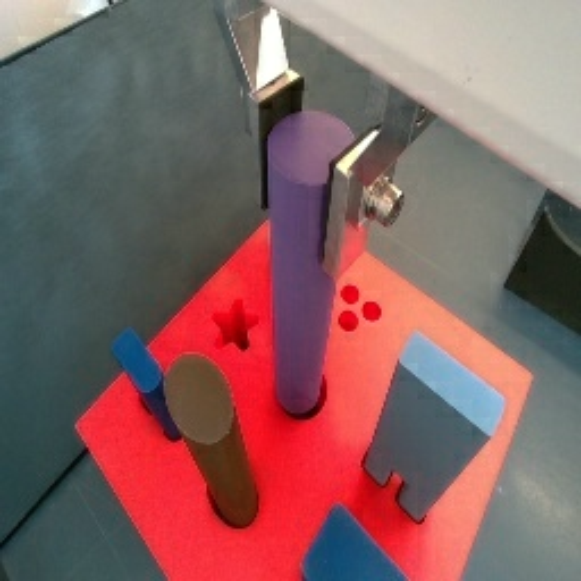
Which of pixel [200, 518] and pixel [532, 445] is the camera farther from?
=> pixel [532, 445]
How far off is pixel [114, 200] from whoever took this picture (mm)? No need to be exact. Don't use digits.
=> two hundred ninety-seven millimetres
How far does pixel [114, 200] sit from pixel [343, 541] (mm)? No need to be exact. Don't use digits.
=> two hundred seventy-one millimetres
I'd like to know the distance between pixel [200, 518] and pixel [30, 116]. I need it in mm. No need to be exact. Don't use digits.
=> two hundred fifty-three millimetres
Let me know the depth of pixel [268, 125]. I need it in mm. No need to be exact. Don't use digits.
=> one hundred thirty-one millimetres
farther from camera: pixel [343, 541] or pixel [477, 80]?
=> pixel [343, 541]
